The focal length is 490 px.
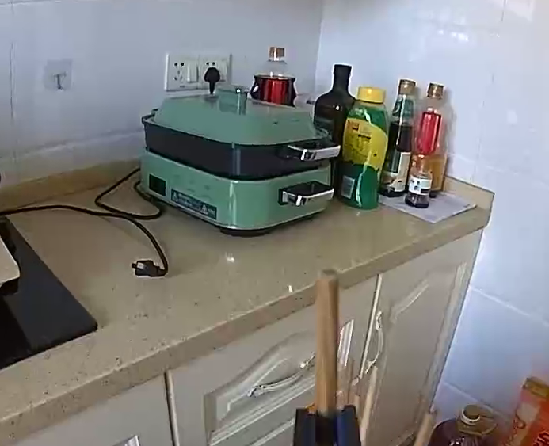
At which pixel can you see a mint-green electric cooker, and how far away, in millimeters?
(237, 163), 745 millimeters

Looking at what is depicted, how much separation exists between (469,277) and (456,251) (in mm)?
148

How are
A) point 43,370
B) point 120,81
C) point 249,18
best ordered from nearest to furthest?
point 43,370 < point 120,81 < point 249,18

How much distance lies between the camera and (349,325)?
31.86 inches

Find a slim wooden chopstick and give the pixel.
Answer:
[325,325]

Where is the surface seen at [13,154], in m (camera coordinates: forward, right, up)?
(0.883, -0.526, 0.154)

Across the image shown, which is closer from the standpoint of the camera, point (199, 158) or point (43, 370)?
point (43, 370)

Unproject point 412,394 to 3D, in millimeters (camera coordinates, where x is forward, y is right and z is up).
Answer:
(1150, 350, -431)

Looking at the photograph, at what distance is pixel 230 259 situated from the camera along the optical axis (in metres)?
0.742

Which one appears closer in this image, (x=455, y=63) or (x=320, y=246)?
(x=320, y=246)

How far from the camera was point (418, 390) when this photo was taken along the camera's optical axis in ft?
3.870

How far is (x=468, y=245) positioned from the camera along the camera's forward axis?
3.495ft

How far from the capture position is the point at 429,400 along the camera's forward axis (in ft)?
4.139

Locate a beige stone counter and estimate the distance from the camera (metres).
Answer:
(189, 310), 0.604 metres

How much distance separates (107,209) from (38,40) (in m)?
0.378

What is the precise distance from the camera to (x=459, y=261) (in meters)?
1.057

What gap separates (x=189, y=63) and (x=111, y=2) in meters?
0.251

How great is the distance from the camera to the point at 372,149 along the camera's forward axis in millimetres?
956

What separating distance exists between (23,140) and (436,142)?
0.885 metres

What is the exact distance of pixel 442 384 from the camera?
1.240 m
